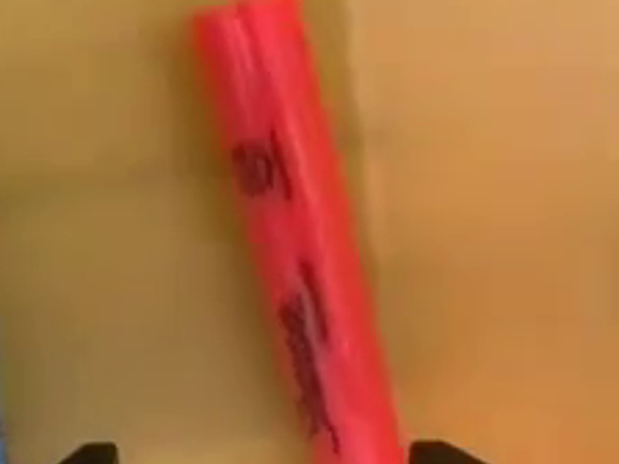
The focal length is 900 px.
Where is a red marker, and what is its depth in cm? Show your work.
Pixel: (308, 341)
Edge pixels: (276, 334), (370, 311)
Apparent size = √((370 - 276)² + (334 - 311)²) = 97 px
True size ≈ 1.6 cm
Distance from the camera = focal length · true size / apparent size = 900 · 1.6 / 97 = 14.8 cm
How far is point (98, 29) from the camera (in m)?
0.140
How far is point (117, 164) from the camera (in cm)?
14.6
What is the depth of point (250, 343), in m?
0.159
